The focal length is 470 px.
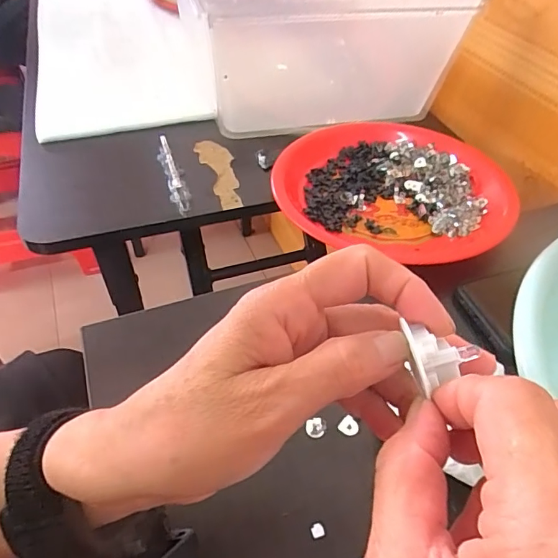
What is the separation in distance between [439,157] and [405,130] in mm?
51

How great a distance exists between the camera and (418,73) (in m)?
0.57

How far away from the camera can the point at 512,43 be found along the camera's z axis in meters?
0.50

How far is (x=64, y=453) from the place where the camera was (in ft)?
0.58

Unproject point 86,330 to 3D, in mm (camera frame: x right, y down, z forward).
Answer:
(-148, 39, 358)

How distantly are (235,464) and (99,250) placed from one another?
34.6 centimetres

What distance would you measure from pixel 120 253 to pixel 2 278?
3.588 feet

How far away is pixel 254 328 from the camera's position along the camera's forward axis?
166 mm

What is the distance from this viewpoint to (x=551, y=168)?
1.702 ft

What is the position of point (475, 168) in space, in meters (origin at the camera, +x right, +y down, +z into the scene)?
(0.205, -0.116, 0.489)

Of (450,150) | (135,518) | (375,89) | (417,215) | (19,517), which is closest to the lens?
(19,517)

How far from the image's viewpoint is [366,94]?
0.58m

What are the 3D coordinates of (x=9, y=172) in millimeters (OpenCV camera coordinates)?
(-759, -300, 1317)

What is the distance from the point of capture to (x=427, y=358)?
168mm

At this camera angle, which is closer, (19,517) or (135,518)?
(19,517)

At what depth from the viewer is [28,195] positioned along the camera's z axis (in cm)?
46.5

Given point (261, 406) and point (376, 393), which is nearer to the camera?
point (261, 406)

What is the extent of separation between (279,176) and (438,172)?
0.17m

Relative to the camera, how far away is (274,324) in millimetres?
168

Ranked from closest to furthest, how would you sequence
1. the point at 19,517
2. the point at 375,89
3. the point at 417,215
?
the point at 19,517 → the point at 417,215 → the point at 375,89

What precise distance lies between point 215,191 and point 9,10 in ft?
3.12

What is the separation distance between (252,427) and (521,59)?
0.54m

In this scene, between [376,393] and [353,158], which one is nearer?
[376,393]
